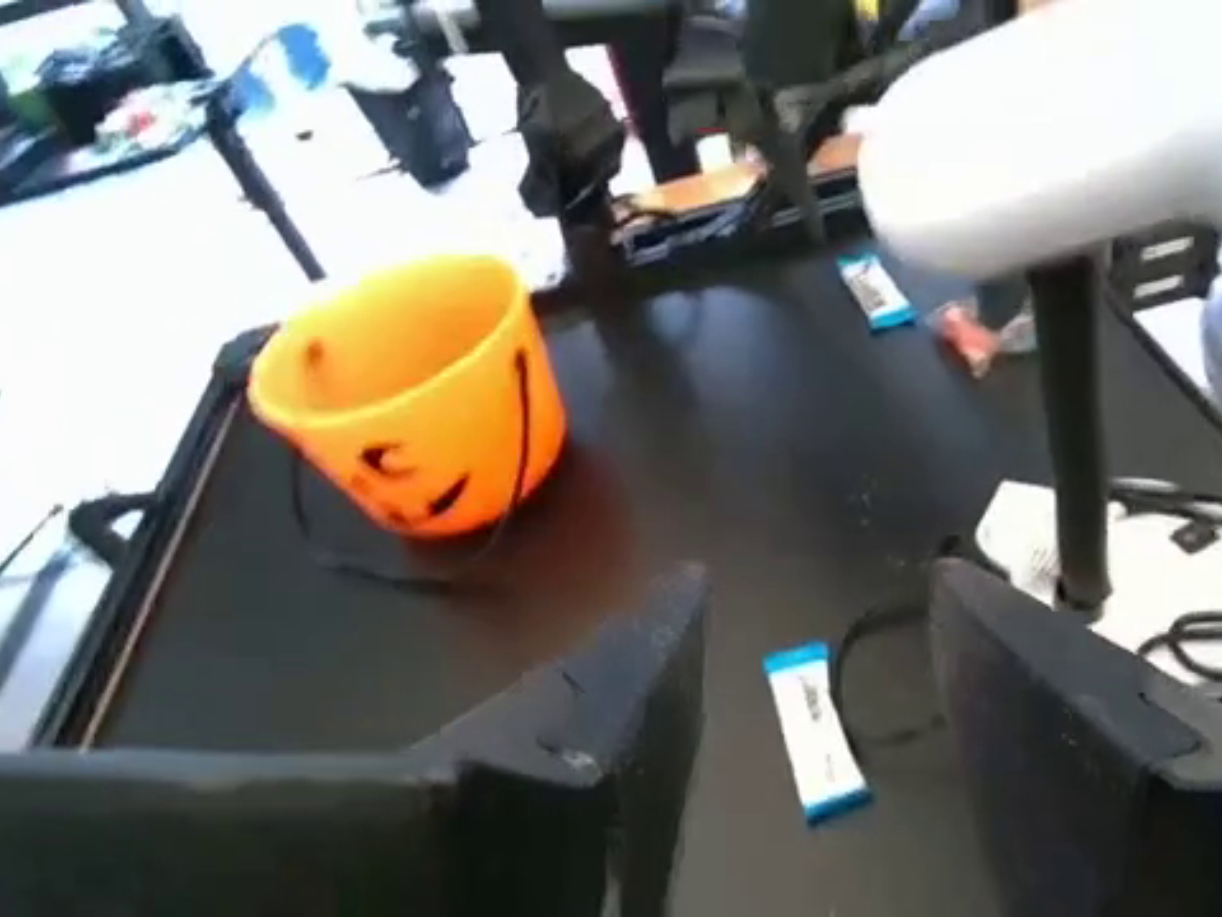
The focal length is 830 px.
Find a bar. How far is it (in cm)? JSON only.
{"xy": [808, 729], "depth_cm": 40.2}
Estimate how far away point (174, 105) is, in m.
1.756
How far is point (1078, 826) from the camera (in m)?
0.068
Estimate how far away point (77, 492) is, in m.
2.219
